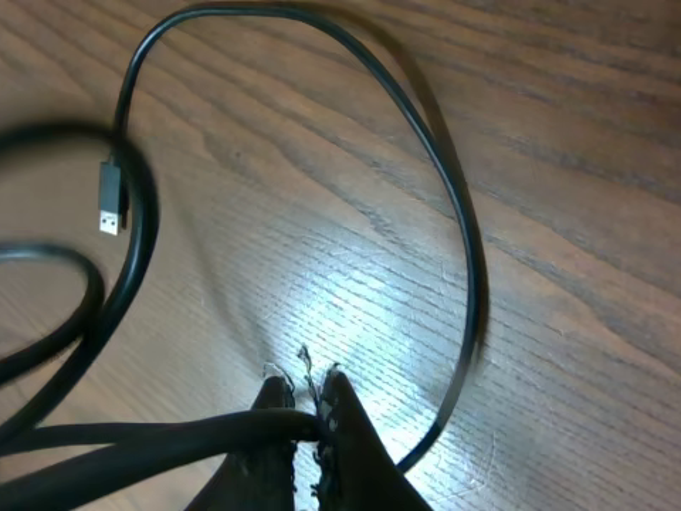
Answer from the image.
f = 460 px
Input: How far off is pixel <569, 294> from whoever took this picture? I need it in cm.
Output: approx. 16.8 centimeters
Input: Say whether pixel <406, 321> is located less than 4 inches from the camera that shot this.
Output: no
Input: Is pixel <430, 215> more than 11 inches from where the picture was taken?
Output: no
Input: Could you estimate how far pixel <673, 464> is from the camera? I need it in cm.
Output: approx. 16.7 centimeters
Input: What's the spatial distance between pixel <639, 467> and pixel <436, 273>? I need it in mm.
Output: approx. 96 millimeters
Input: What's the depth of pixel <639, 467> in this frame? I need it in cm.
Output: approx. 17.1 centimeters
